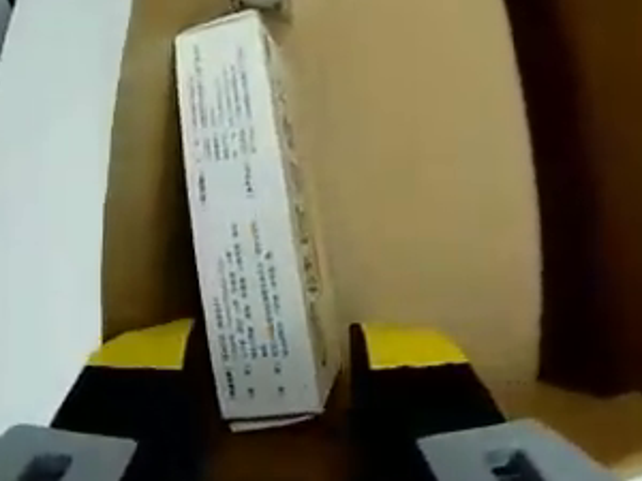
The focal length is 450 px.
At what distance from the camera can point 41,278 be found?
0.647 feet

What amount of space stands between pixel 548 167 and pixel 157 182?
5.82 inches

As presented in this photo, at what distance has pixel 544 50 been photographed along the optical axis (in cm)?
16.5

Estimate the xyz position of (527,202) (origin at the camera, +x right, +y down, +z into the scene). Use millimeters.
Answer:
(83, -11, 168)

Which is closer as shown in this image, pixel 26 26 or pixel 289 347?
pixel 289 347

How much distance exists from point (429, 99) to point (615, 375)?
13.1 centimetres

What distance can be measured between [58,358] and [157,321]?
117mm

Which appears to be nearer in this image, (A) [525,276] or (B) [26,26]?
(A) [525,276]

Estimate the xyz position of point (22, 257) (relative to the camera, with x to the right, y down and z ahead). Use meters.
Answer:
(-0.153, 0.018, 0.200)

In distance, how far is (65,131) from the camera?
20.0cm

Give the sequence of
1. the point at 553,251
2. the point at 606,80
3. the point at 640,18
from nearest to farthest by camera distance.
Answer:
1. the point at 640,18
2. the point at 606,80
3. the point at 553,251

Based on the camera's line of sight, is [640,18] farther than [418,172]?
No

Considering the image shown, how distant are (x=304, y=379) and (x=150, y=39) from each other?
10.3 centimetres

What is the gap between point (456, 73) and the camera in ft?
0.57

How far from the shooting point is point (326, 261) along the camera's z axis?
17.4 cm

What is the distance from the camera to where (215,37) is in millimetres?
122

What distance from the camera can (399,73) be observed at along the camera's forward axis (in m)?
0.18

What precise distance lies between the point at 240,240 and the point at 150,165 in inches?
1.28

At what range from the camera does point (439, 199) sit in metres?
0.17

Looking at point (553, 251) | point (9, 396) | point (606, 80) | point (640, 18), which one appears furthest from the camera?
point (9, 396)

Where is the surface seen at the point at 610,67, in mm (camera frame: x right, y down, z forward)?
(102, -51, 124)

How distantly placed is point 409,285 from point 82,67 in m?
0.19

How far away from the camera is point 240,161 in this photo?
0.12 metres
